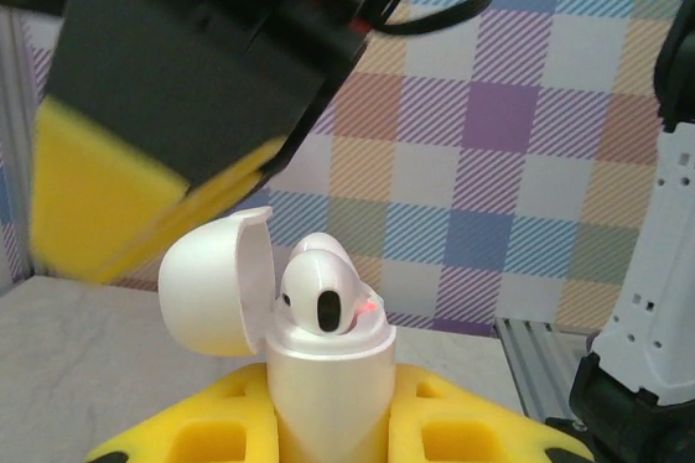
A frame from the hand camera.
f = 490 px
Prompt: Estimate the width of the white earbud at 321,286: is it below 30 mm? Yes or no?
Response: yes

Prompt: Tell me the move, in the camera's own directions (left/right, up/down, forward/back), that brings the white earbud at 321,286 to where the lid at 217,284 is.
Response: left by 15 mm, up by 0 mm, forward by 2 mm

